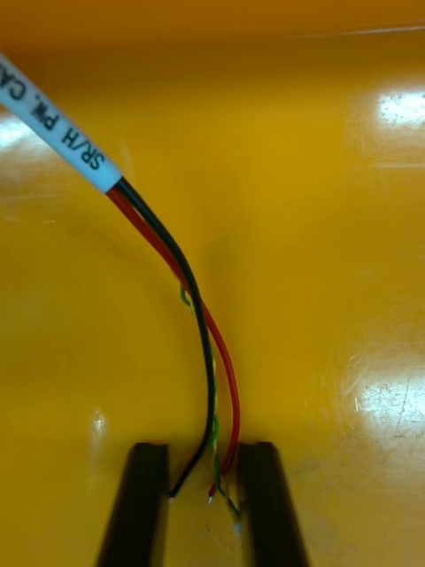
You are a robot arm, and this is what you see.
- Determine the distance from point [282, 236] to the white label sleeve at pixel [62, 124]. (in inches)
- 2.1 inches
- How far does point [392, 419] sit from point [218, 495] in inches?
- 2.2 inches
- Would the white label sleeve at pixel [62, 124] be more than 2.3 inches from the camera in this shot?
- no
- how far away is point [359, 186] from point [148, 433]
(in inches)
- 3.3 inches
